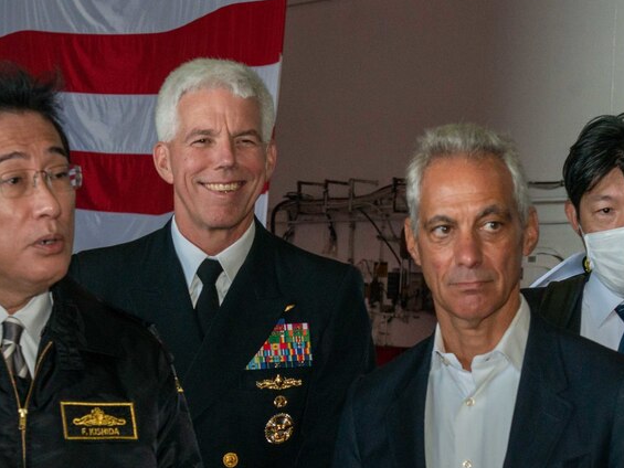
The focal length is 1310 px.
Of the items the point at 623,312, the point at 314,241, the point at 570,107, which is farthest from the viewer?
the point at 314,241

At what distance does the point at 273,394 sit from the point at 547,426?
61 cm

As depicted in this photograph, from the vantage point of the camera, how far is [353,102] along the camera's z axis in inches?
491

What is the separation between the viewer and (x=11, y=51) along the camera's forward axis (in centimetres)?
589

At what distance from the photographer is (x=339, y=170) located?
1265 cm

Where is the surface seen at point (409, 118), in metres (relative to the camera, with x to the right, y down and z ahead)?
(0.87, -1.03, 11.89)

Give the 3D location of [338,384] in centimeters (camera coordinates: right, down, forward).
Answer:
(5, 31, 266)

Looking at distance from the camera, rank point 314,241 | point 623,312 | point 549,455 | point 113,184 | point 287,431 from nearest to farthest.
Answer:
point 549,455 < point 287,431 < point 623,312 < point 113,184 < point 314,241

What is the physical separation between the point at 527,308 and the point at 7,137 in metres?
0.97

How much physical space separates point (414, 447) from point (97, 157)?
3337 mm

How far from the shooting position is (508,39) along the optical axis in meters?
10.9

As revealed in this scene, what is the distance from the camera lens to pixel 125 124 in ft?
17.5

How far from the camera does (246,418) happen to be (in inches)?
100

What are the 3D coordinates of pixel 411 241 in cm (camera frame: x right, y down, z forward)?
(18, 1, 244)

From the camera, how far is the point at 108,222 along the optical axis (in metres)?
5.23

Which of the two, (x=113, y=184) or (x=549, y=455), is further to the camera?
(x=113, y=184)

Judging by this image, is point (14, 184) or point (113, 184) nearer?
point (14, 184)

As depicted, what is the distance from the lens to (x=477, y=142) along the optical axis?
235 centimetres

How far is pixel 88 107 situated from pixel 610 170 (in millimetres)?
2812

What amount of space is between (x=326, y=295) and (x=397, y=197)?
905cm

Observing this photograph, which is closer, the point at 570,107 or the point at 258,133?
the point at 258,133

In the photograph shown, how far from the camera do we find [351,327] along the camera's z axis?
8.97ft

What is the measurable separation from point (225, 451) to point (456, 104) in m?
9.13
